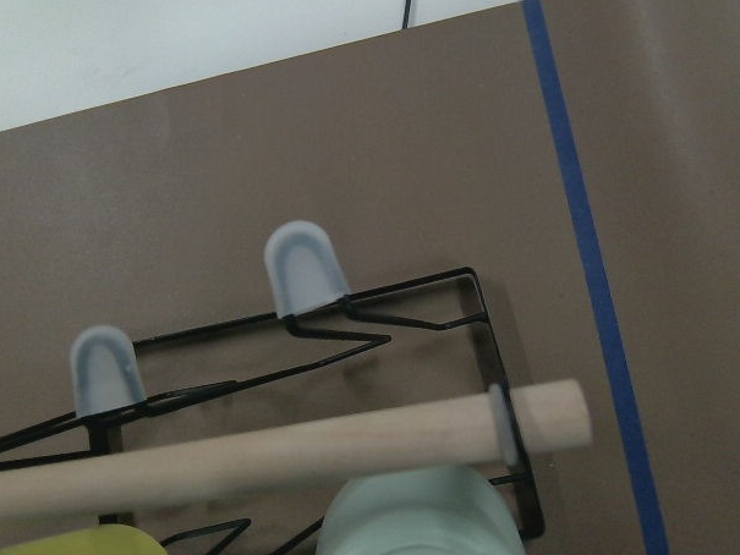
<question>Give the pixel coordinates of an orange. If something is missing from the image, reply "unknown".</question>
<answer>unknown</answer>
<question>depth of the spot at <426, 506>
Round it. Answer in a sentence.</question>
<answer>The distance from the camera to the spot at <426, 506> comes out to 0.16 m.</answer>
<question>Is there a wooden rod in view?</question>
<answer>Yes.</answer>
